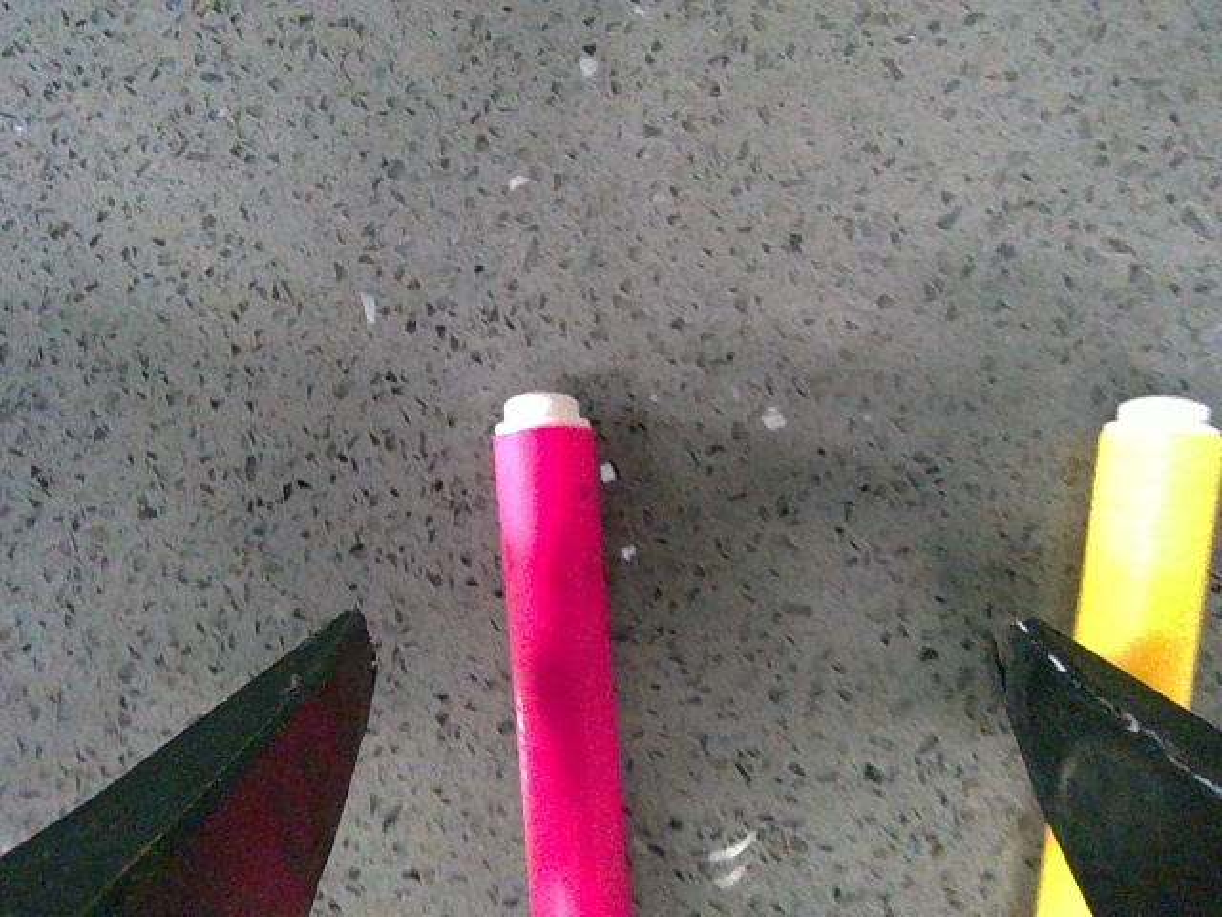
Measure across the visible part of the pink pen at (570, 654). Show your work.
Physical size ≈ 1.5 cm
Edge pixels: (511, 659), (610, 652)
Size in pixels = √((610 - 511)² + (659 - 652)²) = 99 px
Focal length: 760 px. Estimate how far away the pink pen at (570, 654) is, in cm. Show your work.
Distance from the camera = focal length × physical size / size in pixels = 760 × 1.5 / 99 = 11.5 cm
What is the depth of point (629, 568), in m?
0.12
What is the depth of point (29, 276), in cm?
13.3
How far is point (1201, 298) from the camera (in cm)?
11.9
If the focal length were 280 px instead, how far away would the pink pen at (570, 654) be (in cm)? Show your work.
Distance from the camera = focal length × physical size / size in pixels = 280 × 1.5 / 99 = 4.2 cm
